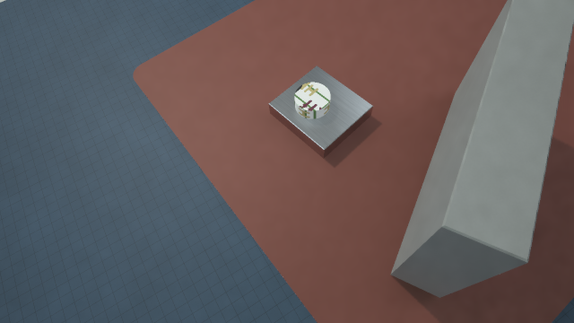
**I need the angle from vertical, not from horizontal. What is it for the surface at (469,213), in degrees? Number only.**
90

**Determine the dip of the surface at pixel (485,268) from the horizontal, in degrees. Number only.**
90

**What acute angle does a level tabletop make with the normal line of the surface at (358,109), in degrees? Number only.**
90

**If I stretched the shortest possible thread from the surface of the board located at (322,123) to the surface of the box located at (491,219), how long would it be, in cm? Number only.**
5.9

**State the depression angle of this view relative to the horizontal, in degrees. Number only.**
62

